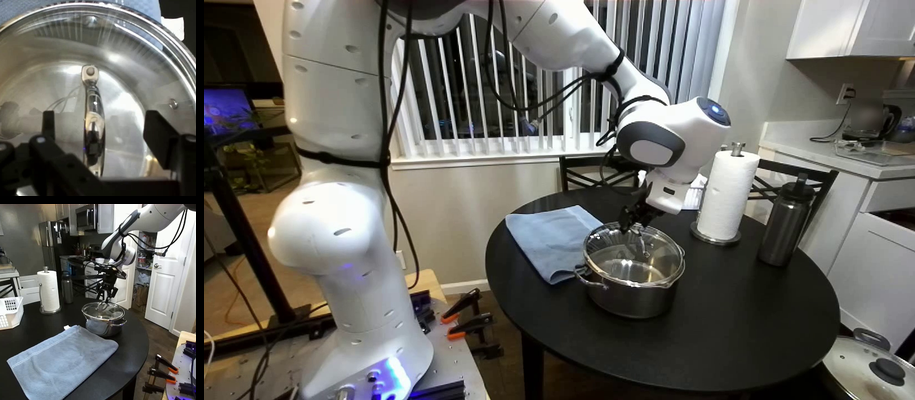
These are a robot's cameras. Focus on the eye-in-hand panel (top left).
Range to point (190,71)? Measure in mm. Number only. 207
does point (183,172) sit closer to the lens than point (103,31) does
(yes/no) yes
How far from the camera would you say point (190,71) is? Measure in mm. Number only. 207
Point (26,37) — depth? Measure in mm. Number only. 205
